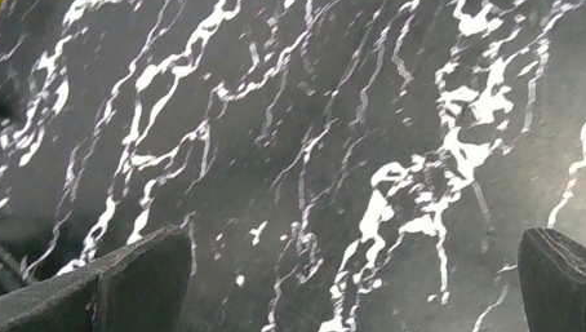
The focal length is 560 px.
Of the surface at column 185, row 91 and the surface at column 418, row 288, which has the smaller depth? The surface at column 418, row 288.
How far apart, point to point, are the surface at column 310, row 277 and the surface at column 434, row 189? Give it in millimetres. 98 millimeters.
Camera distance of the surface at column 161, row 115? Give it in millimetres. 443 millimeters.
